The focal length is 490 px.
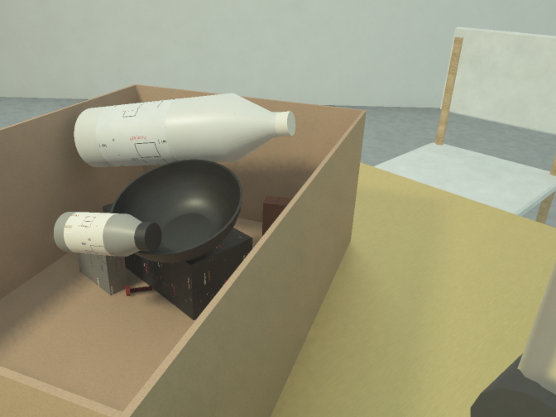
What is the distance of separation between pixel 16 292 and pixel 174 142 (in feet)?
0.984

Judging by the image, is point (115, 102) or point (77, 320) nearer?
point (77, 320)

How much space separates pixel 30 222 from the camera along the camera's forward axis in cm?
66.3

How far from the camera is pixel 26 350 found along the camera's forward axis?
0.556m

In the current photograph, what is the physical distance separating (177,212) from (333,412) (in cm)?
31.2

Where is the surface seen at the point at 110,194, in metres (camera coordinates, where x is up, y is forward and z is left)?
(0.025, 0.825, 0.285)

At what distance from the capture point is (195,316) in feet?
2.030

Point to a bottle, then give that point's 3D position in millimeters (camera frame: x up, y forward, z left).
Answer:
(105, 233), at (-26, 503, 179)

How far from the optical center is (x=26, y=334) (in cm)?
58.0

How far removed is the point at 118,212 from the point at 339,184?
279 millimetres

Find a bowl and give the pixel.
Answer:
(184, 207)

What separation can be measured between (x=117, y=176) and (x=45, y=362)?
0.372 metres

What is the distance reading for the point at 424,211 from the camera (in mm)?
941

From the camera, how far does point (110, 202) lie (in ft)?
2.722

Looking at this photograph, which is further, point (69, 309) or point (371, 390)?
point (69, 309)

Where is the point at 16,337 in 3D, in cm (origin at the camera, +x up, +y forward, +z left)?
(-15.5, 57.4, 31.1)

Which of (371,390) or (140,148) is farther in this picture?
(140,148)

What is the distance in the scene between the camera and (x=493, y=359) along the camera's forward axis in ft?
1.932

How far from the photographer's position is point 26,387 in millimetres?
237
